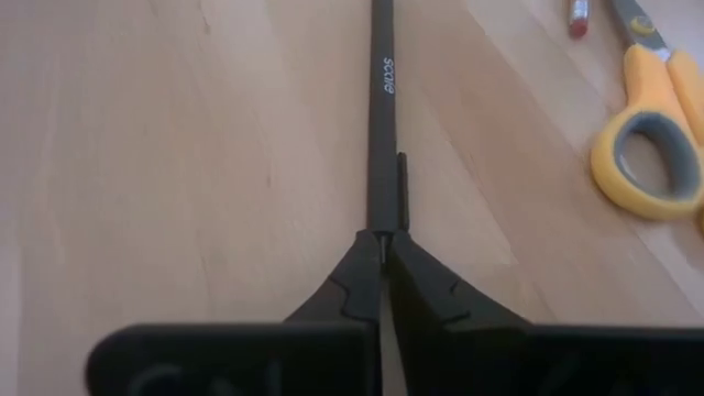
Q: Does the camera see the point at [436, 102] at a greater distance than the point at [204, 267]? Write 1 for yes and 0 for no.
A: 1
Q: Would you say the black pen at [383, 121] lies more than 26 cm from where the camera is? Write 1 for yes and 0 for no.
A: 0
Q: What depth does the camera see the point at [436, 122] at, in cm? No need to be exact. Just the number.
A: 12
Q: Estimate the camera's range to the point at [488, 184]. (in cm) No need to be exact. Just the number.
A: 12
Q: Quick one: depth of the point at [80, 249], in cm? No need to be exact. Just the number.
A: 9
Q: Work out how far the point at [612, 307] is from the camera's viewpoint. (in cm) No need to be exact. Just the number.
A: 10
